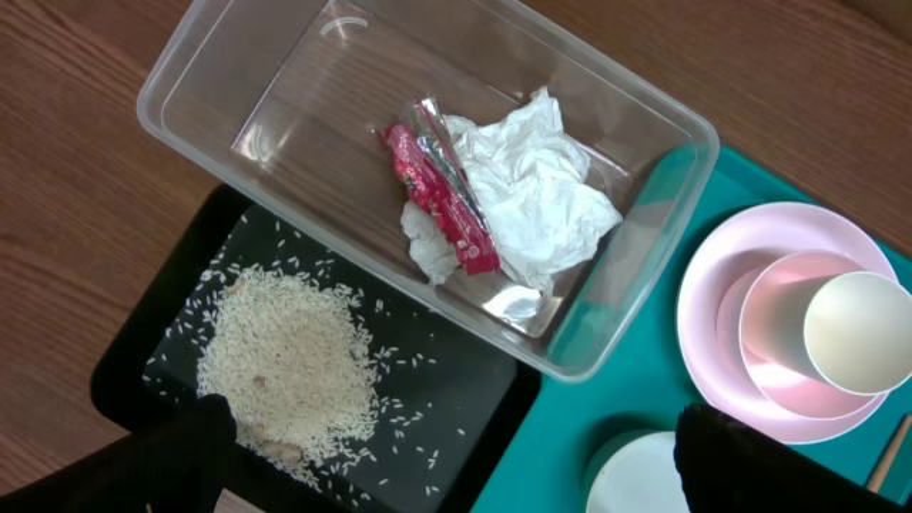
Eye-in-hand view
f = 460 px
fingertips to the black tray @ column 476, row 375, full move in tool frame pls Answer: Right: 15 millimeters, then down: 171 millimeters, then forward: 216 millimeters
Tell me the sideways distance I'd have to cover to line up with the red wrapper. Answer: Left: 16 millimeters
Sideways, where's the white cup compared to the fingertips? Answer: Right: 234 millimeters
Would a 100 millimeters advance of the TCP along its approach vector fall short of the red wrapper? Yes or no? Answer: Yes
